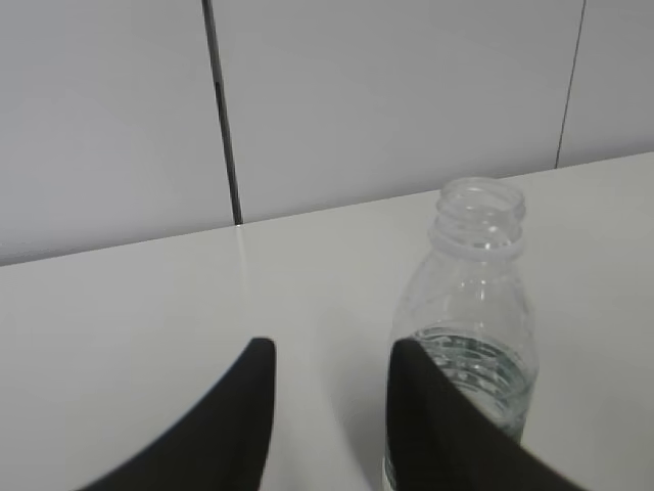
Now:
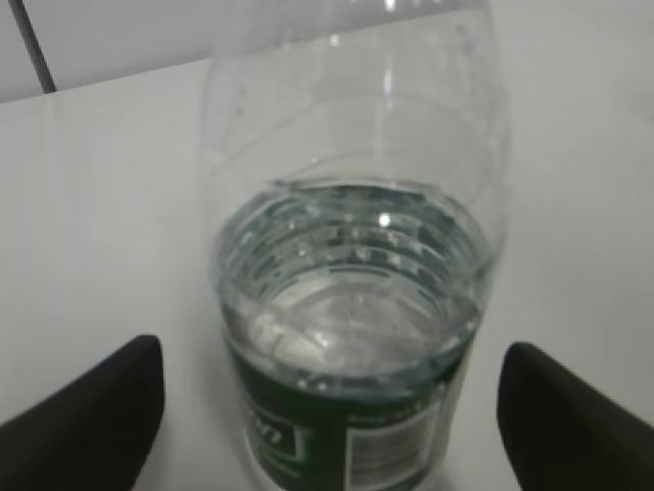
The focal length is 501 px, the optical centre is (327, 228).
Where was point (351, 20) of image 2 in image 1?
[457, 177]
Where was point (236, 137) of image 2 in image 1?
[368, 270]
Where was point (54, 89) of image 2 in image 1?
[242, 222]
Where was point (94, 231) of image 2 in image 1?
[276, 331]
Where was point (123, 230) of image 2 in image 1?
[294, 333]
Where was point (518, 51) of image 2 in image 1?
[598, 215]
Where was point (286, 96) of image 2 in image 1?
[405, 240]
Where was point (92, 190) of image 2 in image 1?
[272, 301]
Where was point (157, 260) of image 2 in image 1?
[318, 357]
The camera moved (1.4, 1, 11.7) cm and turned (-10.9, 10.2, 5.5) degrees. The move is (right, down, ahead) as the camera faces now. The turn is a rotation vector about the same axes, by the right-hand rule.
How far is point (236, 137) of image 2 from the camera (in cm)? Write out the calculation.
Match in image 1: (368, 270)
Lens distortion: small
With the camera's turn undone = (368, 270) rotated by (10.9, -10.2, -5.5) degrees = (278, 174)
Shift in x = 278 - 236 = 42 px
Pixels from centre = 278 - 327 = -49 px
Depth = (focal length * move right - pixels from centre * move ahead) / shift = (501 * 1.4 - (-49) * 11.7) / 42 = (701.4 - (-573.3)) / 42 = 1274.7 / 42 = 30.4 cm
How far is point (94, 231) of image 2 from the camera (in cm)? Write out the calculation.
Match in image 1: (276, 331)
Lens distortion: small
With the camera's turn undone = (276, 331) rotated by (10.9, -10.2, -5.5) degrees = (191, 245)
Shift in x = 191 - 94 = 97 px
Pixels from centre = 191 - 327 = -136 px
Depth = (focal length * move right - pixels from centre * move ahead) / shift = (501 * 1.4 - (-136) * 11.7) / 97 = (701.4 - (-1591.2)) / 97 = 2292.6 / 97 = 23.6 cm
